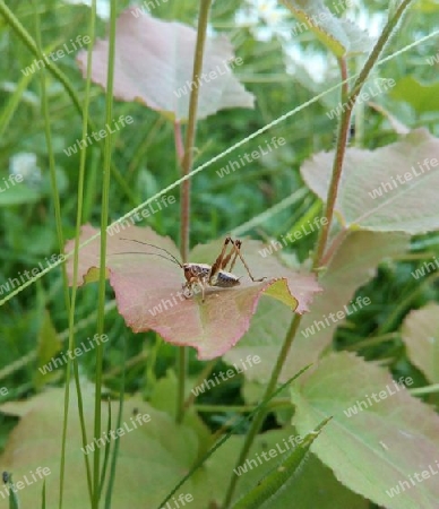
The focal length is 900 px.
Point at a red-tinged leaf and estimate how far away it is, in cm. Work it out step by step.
Location: (166, 296)
Opposite edges: (69, 269), (307, 310)
Apparent span = sqrt((307 - 69)**2 + (310 - 269)**2) = 242 px
Real span ~ 5.8 cm
Depth = focal length * real span / apparent span = 900 * 5.8 / 242 = 21.6 cm
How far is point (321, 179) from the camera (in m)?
0.263
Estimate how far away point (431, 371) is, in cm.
29.0
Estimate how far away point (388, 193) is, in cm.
25.5
